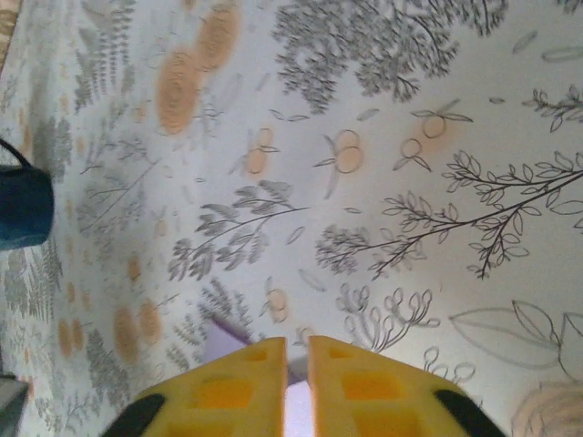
greater camera distance (the lilac paper plane at (223, 341), the spot at (553, 174)) ... the lilac paper plane at (223, 341)
the spot at (296, 286) z distance from camera ... 14 cm
depth reading for the spot at (23, 257) ... 45 cm
